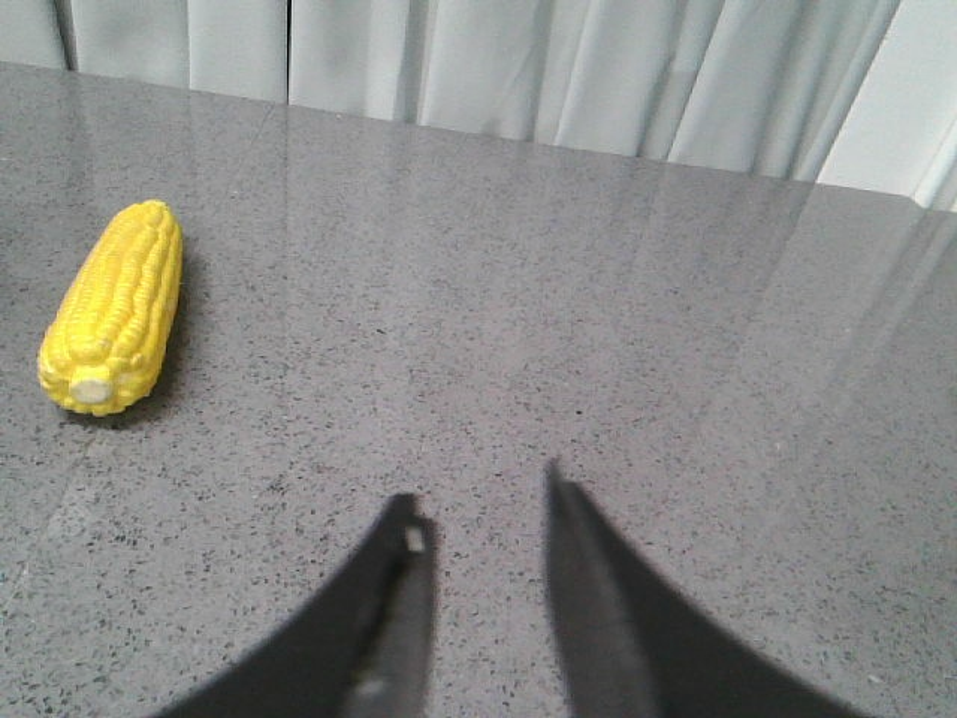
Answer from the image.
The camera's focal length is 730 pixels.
> I need the distance from the fingertips to the yellow corn. Give it in cm.
26.4 cm.
